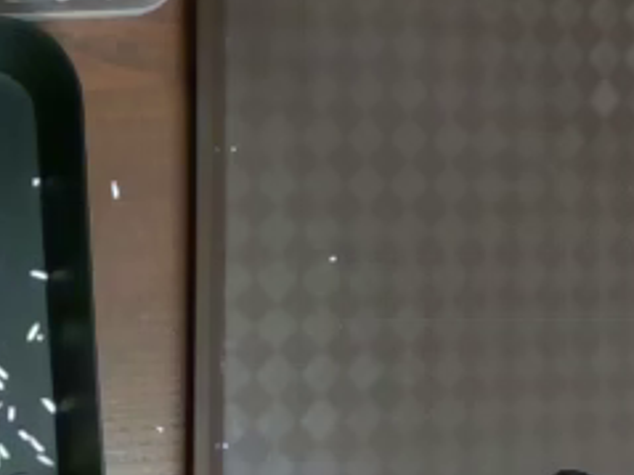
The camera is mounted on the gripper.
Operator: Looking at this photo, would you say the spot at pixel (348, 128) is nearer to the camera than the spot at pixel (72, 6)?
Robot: no
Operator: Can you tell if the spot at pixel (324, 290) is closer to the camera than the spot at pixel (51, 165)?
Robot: no
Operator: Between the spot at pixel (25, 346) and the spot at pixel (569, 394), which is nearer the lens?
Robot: In this photo, of the spot at pixel (569, 394) and the spot at pixel (25, 346), the one closer to the camera is the spot at pixel (25, 346).
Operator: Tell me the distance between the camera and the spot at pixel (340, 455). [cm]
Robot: The spot at pixel (340, 455) lies at roughly 33.0 cm from the camera.
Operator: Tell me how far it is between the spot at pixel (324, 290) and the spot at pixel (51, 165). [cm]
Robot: As the crow flies, the spot at pixel (324, 290) to the spot at pixel (51, 165) is 11.1 cm.
